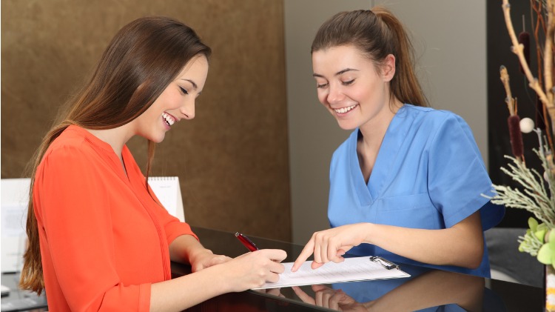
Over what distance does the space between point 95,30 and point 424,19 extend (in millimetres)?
1939

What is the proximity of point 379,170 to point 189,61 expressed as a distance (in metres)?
0.71

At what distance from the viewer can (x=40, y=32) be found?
3.46 m

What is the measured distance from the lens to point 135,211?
49.9 inches

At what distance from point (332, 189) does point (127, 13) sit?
2331 millimetres

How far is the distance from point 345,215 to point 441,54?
6.20ft

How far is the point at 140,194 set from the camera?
1.42 metres

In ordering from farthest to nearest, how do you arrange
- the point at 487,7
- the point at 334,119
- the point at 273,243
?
the point at 334,119 → the point at 487,7 → the point at 273,243

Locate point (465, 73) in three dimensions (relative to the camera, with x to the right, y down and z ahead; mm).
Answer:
(1026, -449, 3350)

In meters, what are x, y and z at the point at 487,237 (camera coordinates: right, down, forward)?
(0.76, 0.30, 2.23)

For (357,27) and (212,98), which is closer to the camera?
(357,27)

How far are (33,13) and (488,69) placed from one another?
8.21 feet

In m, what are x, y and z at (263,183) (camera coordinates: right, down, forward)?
(-0.10, 0.21, 4.62)

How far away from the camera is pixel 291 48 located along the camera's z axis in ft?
15.0

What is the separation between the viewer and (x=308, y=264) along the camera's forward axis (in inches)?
56.2

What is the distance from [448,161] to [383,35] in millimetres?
475

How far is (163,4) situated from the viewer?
3.94 meters

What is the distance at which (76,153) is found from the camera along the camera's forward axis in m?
1.17

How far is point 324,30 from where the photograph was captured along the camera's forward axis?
1882 millimetres

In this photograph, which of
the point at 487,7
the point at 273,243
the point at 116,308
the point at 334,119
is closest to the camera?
the point at 116,308

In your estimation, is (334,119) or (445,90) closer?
(445,90)

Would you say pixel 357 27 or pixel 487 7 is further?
pixel 487 7

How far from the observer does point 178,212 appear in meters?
2.11
